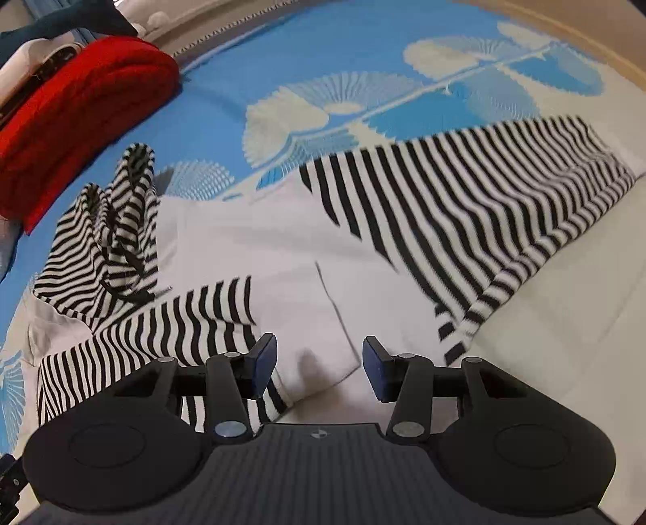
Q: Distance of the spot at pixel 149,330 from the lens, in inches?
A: 10.0 inches
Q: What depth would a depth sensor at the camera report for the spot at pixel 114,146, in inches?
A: 21.1 inches
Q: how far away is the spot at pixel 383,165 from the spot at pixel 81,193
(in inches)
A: 16.1 inches
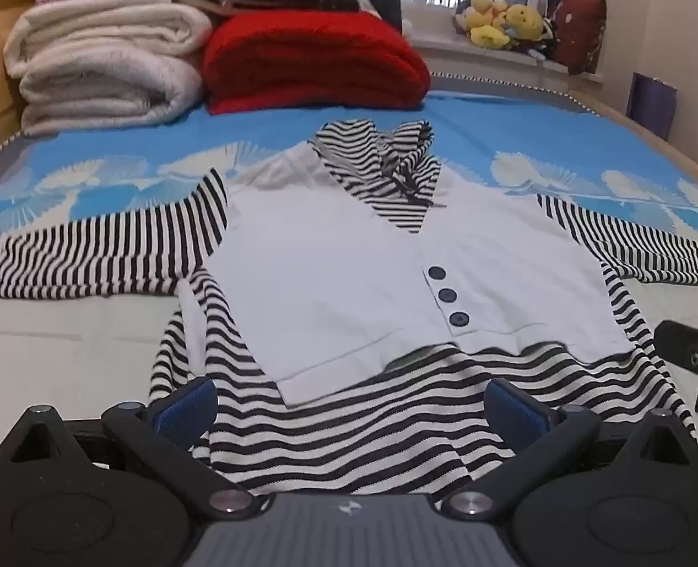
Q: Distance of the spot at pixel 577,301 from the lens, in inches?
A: 17.1 inches
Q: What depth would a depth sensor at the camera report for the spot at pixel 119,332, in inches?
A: 14.6 inches
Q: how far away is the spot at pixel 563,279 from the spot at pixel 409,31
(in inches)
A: 50.9 inches
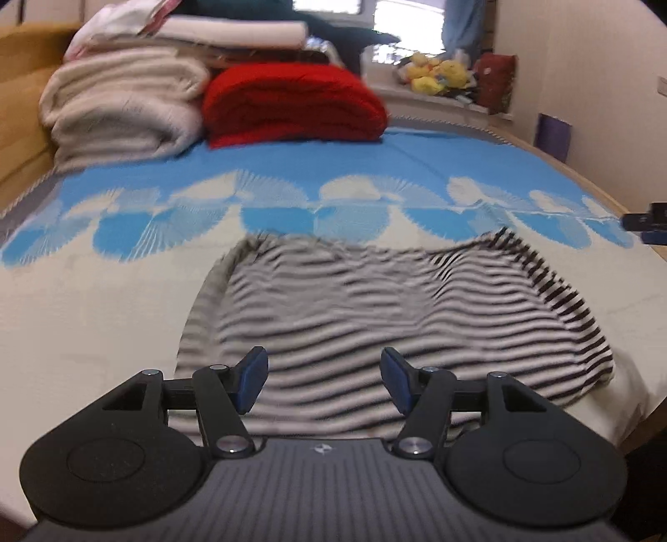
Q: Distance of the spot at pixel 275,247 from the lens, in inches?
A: 14.1 inches
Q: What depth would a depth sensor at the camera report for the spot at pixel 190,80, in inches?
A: 28.5 inches
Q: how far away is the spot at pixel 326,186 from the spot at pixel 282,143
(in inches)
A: 13.8 inches
